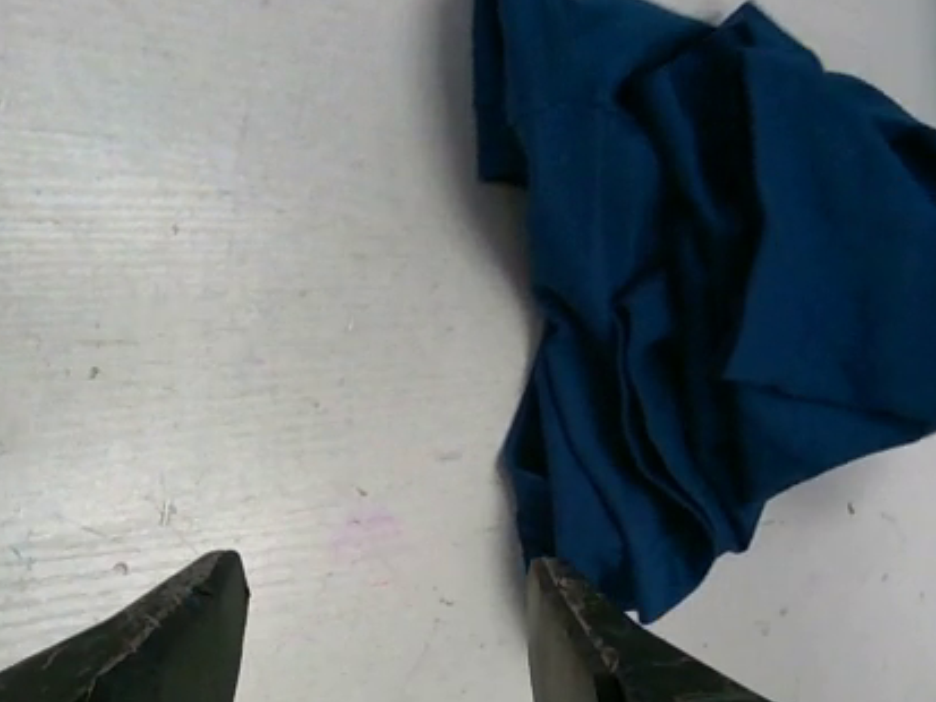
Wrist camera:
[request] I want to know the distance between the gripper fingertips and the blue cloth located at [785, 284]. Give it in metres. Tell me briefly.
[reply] From the end effector fingertips to the blue cloth located at [785, 284] it is 0.231 m.
